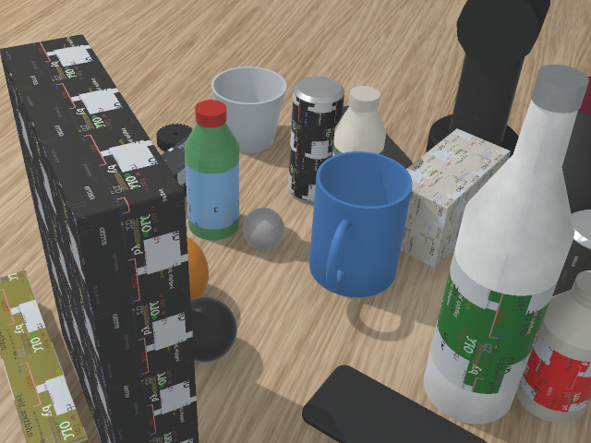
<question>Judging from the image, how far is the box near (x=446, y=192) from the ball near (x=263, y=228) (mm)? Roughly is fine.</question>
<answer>Around 182 millimetres</answer>
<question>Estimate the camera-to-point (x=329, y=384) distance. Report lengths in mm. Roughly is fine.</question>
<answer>Around 642 millimetres</answer>
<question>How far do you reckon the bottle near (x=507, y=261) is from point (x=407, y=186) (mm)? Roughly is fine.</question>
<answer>Around 201 millimetres</answer>
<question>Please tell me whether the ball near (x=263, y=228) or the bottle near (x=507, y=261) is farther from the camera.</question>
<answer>The ball</answer>
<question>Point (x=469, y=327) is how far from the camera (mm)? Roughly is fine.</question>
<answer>Around 567 millimetres</answer>
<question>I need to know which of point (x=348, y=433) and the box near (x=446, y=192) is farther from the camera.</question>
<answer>The box near (x=446, y=192)</answer>
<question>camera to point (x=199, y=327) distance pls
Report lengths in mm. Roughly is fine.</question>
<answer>Around 628 millimetres</answer>
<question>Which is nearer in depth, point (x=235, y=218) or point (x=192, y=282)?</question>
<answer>Point (x=192, y=282)</answer>
